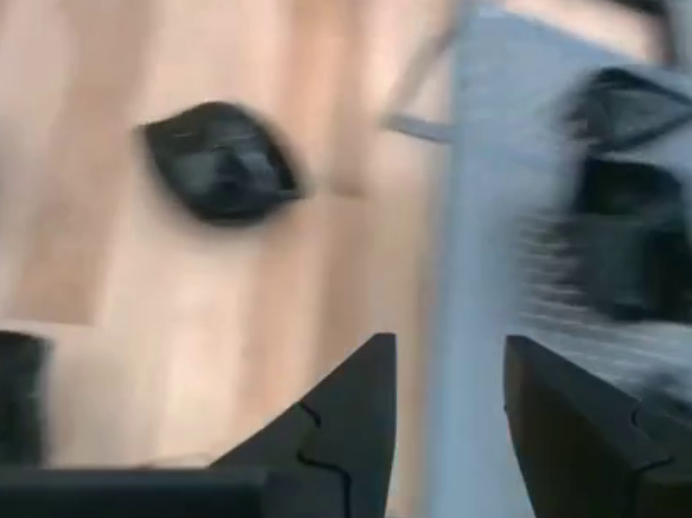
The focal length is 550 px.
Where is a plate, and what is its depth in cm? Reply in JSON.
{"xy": [216, 159], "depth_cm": 35.6}
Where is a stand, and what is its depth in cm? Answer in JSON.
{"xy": [534, 178], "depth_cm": 29.7}
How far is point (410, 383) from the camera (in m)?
0.380
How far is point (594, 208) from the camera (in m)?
0.287
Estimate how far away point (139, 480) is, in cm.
3.5
